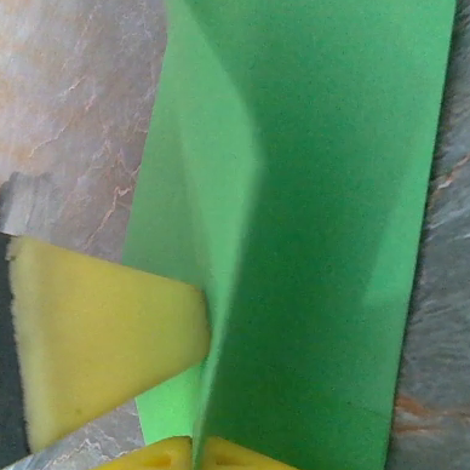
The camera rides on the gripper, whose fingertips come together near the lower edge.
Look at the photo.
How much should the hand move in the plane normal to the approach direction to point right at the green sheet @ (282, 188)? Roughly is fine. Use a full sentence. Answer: The alignment correction needed for the green sheet @ (282, 188) in gripper coordinates is 2cm to the right and 5cm up.
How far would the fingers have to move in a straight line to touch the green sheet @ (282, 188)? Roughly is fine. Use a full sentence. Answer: The distance from the fingertips to the green sheet @ (282, 188) is 6cm.
